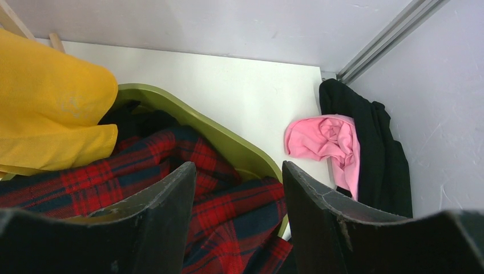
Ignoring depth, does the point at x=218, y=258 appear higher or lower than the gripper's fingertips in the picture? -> Lower
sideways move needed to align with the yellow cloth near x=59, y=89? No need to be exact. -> Left 6 in
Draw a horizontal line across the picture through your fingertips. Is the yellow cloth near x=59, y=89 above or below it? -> Above
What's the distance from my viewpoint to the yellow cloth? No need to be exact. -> Roughly 8 in
